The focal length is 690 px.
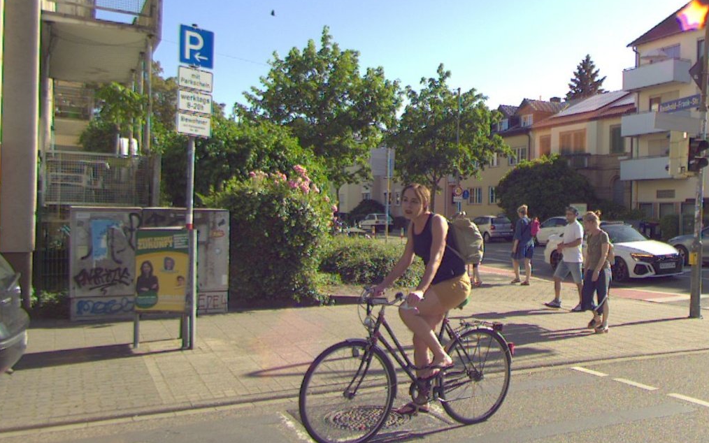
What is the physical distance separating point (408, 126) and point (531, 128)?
473 inches

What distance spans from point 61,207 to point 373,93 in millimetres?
24287

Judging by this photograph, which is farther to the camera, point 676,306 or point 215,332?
point 676,306

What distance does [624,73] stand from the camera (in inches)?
1619

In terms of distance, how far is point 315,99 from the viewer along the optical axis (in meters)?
34.1

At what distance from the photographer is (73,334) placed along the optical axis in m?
8.50

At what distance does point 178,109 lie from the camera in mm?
7791

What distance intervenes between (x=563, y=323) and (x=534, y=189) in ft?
107

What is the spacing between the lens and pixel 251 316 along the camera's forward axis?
8922mm

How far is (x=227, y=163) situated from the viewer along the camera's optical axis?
1163 centimetres

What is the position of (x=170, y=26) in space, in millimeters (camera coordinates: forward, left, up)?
(7727, 1934, 2007)

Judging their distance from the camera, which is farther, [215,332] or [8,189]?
[8,189]

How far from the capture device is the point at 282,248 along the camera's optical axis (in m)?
10.6

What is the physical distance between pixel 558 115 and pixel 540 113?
170 inches

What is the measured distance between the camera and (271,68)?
33.3 meters

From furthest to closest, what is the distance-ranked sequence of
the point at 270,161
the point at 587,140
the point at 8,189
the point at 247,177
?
the point at 587,140, the point at 270,161, the point at 247,177, the point at 8,189

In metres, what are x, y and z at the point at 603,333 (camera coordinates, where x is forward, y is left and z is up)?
(8.63, -3.25, -1.41)

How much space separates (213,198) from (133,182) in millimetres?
1305

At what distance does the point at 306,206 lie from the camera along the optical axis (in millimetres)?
10710

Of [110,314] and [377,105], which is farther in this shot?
[377,105]

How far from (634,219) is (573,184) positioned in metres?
5.81

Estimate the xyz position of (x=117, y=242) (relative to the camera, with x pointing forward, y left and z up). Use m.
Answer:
(9.57, 3.04, -0.26)

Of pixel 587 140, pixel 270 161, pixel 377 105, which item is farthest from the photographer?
pixel 587 140
